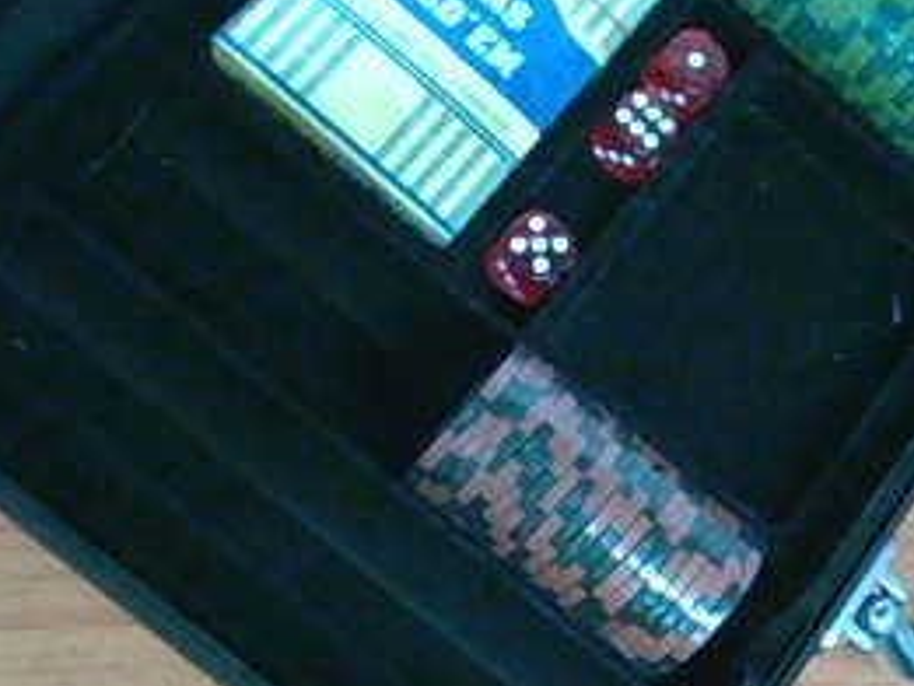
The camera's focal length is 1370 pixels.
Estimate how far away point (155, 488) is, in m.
0.288
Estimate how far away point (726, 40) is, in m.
0.333
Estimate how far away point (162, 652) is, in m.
0.296
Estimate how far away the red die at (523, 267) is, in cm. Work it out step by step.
Real size ~ 2.1 cm
Edges: (500, 290), (565, 226)
Apparent size = sqrt((565 - 500)**2 + (290 - 226)**2) = 91 px
Depth = focal length * real size / apparent size = 1370 * 2.1 / 91 = 31.6 cm
